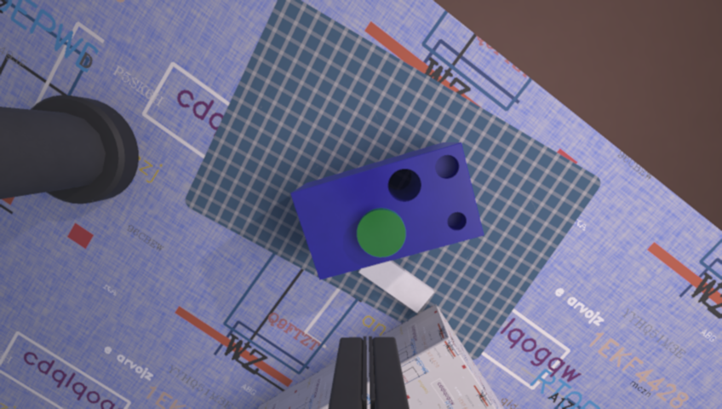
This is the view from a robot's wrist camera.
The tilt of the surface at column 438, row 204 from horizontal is 0 degrees.
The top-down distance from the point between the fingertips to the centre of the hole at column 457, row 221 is 0.066 metres.
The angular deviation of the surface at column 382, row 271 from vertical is 90 degrees.
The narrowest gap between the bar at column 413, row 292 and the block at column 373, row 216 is 0.007 metres.
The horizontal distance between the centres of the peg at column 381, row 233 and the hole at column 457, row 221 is 0.054 metres.
